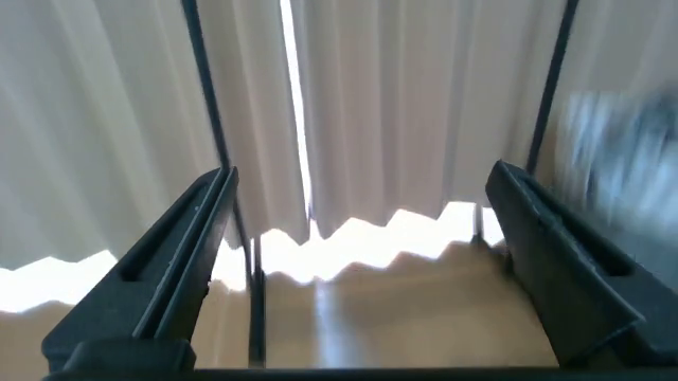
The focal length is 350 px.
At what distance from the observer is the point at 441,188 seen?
1.065m

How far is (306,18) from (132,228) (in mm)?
788

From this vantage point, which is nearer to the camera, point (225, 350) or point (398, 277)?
point (225, 350)

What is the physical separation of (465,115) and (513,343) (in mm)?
600

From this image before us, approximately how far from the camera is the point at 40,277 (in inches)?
43.46

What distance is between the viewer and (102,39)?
0.728m

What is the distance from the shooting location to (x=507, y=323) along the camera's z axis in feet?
2.858

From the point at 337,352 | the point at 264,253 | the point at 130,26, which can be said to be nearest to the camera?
the point at 130,26

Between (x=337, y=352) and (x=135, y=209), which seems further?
(x=135, y=209)

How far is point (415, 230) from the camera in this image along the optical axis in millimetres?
1159

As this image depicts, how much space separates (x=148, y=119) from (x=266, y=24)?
363mm

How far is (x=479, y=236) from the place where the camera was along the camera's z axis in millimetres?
1132

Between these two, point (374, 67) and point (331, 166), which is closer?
point (374, 67)

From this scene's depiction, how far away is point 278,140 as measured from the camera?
92.4cm

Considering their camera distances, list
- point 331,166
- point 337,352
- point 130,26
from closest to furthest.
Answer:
point 130,26 < point 337,352 < point 331,166

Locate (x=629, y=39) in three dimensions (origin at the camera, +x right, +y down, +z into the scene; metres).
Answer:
(0.771, -0.390, 0.905)

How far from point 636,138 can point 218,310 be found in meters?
1.023

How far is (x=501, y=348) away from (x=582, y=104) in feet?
2.285

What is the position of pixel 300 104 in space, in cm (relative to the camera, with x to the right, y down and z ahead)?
(-8.5, -21.1, 86.4)

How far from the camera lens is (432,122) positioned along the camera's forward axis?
37.56 inches

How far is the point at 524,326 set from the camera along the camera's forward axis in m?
0.860

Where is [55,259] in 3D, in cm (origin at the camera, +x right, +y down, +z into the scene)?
(-85.8, 21.8, 106.6)

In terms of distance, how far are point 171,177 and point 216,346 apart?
1.508 ft
